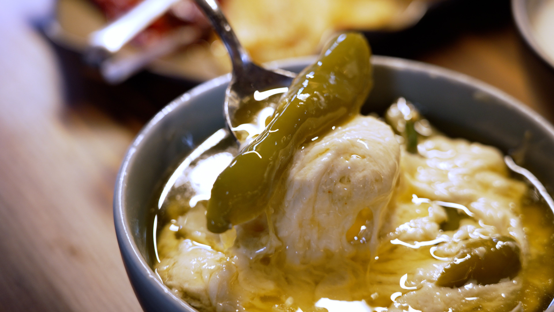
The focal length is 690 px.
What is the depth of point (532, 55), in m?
0.24
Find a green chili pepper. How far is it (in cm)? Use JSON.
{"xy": [292, 129], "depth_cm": 19.5}
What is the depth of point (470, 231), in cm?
21.2
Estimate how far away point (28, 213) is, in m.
0.25
